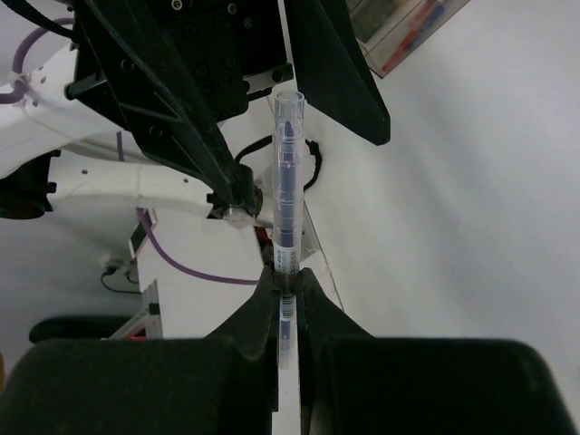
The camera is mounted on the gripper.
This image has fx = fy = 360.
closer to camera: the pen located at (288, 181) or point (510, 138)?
The pen located at (288, 181).
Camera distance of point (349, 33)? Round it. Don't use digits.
Fourteen centimetres.
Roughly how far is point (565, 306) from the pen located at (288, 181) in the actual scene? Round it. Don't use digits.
Thirty-six centimetres.
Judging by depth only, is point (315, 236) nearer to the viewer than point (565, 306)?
No.
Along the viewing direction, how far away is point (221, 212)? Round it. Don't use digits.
Fifty-one centimetres.
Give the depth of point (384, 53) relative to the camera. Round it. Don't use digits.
Fifty-four centimetres.
